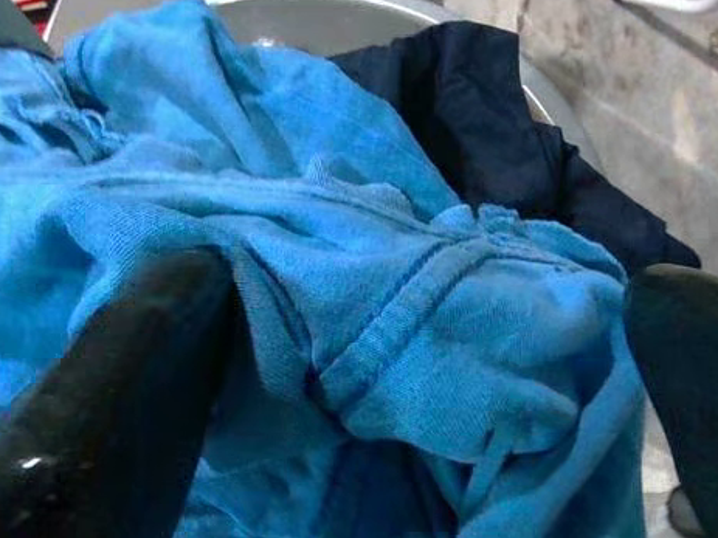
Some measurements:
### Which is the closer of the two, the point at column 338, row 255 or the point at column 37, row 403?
The point at column 37, row 403.

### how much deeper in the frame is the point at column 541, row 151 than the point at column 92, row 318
11.8 cm.

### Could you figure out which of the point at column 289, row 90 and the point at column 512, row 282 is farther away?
The point at column 289, row 90.

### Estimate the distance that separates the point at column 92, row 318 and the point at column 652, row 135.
102.5 cm.

